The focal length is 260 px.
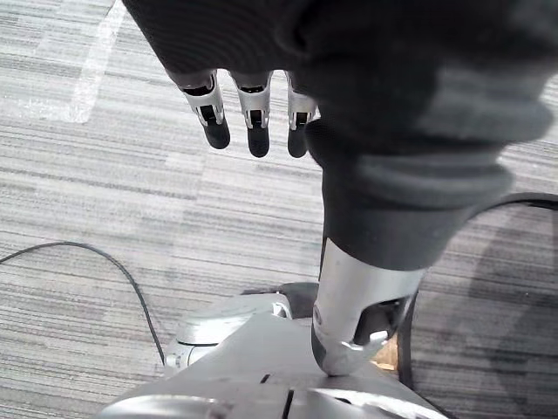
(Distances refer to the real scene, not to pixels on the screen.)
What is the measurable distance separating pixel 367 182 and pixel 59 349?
609 millimetres

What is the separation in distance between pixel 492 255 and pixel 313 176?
40.3cm

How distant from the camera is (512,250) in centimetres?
55.2

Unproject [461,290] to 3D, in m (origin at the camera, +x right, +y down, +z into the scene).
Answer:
(0.343, 0.142, 0.520)

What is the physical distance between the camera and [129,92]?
0.56 meters

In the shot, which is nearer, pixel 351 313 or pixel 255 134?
pixel 351 313

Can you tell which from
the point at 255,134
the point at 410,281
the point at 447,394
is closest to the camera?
the point at 410,281

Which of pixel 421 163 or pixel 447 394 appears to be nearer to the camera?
pixel 421 163

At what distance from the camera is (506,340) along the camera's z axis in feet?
1.65

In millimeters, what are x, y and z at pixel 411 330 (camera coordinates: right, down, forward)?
(230, 209, 491)

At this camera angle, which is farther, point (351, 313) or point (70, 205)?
point (70, 205)

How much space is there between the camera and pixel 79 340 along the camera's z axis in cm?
45.0

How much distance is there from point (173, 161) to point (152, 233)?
0.493 ft

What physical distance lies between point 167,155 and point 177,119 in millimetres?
86

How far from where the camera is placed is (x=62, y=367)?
1.442ft

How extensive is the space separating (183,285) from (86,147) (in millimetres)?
345

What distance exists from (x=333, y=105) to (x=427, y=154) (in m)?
0.02

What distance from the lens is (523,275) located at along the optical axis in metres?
0.54

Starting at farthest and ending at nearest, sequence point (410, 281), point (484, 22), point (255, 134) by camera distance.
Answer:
point (255, 134)
point (410, 281)
point (484, 22)

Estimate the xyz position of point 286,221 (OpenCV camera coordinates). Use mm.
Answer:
(-2, 7, 525)

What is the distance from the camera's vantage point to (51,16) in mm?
587

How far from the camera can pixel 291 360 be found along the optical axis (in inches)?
4.95

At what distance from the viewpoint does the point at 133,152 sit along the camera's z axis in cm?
53.4
